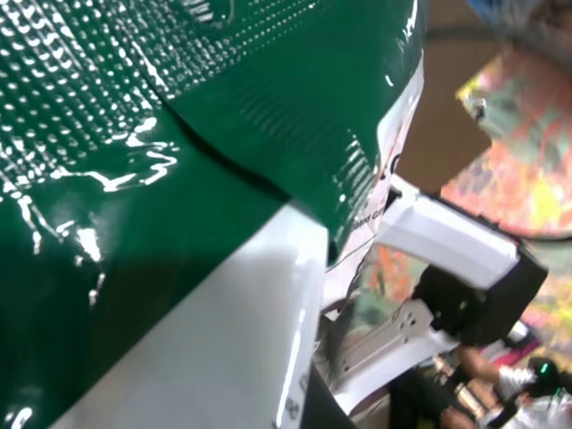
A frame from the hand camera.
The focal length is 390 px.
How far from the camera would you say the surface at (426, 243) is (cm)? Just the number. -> 36.3
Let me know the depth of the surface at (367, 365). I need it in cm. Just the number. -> 47.9
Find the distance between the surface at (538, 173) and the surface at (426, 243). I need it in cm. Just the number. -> 308.7
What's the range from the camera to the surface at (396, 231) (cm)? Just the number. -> 35.0
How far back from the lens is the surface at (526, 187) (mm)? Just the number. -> 2936
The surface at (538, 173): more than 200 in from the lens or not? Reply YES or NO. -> NO
